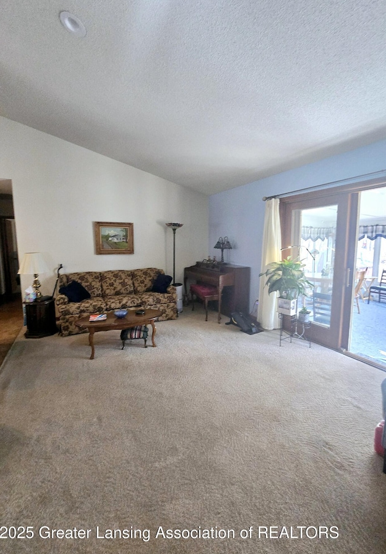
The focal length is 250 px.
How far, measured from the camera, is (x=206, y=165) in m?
4.05

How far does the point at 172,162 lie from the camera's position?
419 centimetres

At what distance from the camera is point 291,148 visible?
298 centimetres

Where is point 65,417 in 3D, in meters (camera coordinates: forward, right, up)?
(2.01, -1.03, -1.14)

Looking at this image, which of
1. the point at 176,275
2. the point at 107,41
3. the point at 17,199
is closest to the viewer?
the point at 107,41

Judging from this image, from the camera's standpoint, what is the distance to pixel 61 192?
171 inches

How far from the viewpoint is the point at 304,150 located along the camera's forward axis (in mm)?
2979

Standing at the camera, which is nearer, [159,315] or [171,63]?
[171,63]

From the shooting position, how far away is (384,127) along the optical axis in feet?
7.50

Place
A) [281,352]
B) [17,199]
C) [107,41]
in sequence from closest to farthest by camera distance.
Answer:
[107,41] < [281,352] < [17,199]

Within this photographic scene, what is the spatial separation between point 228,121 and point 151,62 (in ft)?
3.16

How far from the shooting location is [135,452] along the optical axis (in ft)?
5.47

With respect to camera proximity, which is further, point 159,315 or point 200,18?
point 159,315

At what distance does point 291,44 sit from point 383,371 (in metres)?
3.07

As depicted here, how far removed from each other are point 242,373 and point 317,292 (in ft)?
5.67

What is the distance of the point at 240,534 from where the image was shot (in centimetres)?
120

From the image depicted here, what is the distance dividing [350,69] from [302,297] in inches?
105

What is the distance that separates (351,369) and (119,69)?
379 centimetres

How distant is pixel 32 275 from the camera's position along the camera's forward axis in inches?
169

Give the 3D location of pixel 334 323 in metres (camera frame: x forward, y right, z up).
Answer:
(3.21, 1.84, -0.60)

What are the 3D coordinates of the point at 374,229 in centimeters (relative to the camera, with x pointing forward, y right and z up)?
(586, 433, 112)

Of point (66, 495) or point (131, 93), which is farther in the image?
point (131, 93)

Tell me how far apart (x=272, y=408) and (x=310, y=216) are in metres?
2.67
